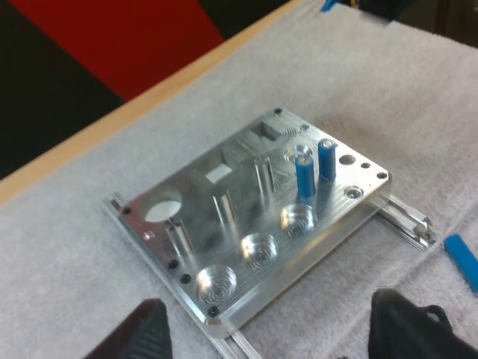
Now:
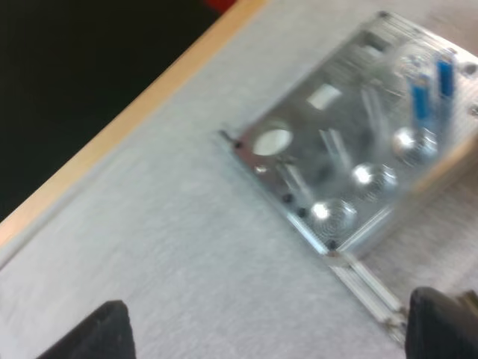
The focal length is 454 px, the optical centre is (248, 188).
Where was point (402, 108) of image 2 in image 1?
[289, 187]
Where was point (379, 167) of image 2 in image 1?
[265, 238]
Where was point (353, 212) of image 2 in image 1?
[238, 279]
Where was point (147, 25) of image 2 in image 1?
[50, 106]
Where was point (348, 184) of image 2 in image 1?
[235, 252]
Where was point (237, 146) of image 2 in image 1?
[125, 211]
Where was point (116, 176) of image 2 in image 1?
out of view
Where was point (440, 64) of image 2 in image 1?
[321, 150]
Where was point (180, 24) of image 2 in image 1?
[85, 111]
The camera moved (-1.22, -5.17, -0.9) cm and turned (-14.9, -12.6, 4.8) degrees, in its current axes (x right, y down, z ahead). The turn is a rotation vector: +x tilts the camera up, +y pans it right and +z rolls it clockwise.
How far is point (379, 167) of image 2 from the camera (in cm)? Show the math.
Same point in image 1: (265, 238)
Lens distortion: small
Without the rotation = (265, 238) rotated by (14.9, 12.6, -4.8) degrees = (368, 113)
Shift in y = 113 − 167 = -54 px
Pixels from centre = 113 − 188 = -75 px
Depth = (focal length × move down − pixels from centre × move ahead) / shift = (454 × (-5.17) − (-75) × (-0.9)) / (-54) = (-2347.18 − 67.5) / (-54) = -2414.68 / (-54) = 44.7 cm
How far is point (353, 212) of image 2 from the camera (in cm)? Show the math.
Same point in image 1: (238, 279)
Lens distortion: small
Without the rotation = (238, 279) rotated by (14.9, 12.6, -4.8) degrees = (342, 156)
Shift in y = 156 − 212 = -56 px
Pixels from centre = 156 − 188 = -32 px
Depth = (focal length × move down − pixels from centre × move ahead) / shift = (454 × (-5.17) − (-32) × (-0.9)) / (-56) = (-2347.18 − 28.8) / (-56) = -2375.98 / (-56) = 42.4 cm
